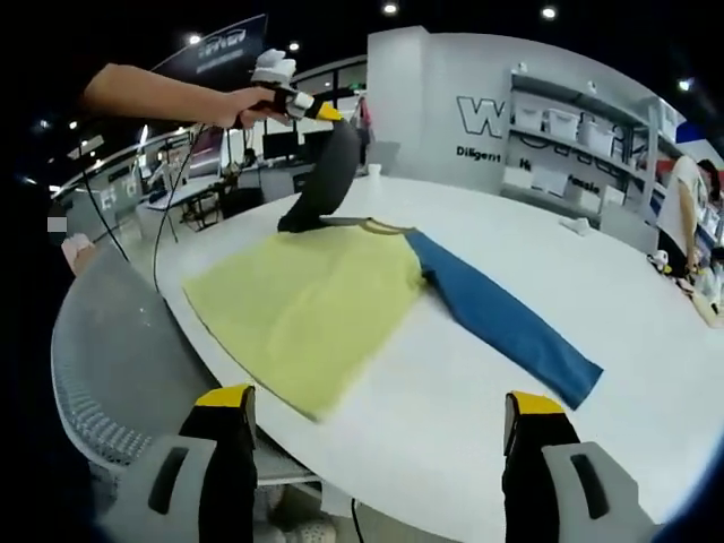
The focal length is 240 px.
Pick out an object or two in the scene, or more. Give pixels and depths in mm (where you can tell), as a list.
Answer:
- black sleeve (322, 170): 370 mm
- grey mesh chair (102, 363)
- white round table (634, 294)

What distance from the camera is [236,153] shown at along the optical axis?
15.488ft

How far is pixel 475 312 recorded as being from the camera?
296 mm

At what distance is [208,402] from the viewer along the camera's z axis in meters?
0.074

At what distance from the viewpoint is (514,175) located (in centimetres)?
169.7

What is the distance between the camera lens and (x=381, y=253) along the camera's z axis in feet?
1.378

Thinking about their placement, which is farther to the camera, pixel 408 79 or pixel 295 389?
pixel 408 79

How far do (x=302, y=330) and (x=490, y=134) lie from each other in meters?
2.785

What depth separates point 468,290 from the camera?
13.25 inches

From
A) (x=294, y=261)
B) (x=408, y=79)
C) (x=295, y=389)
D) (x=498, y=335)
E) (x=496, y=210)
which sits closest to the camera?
(x=295, y=389)

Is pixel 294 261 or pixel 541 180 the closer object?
pixel 294 261

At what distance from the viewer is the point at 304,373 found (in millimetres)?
220

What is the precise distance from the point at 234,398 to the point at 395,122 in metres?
2.936

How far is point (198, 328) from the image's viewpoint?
0.861ft

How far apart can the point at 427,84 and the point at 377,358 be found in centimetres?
298.6

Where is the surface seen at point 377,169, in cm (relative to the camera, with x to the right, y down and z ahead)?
(0.7, -55.9, 109.1)

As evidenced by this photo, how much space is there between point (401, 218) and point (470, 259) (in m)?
0.244

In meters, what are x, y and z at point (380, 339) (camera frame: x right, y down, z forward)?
(0.005, 0.064, 0.261)
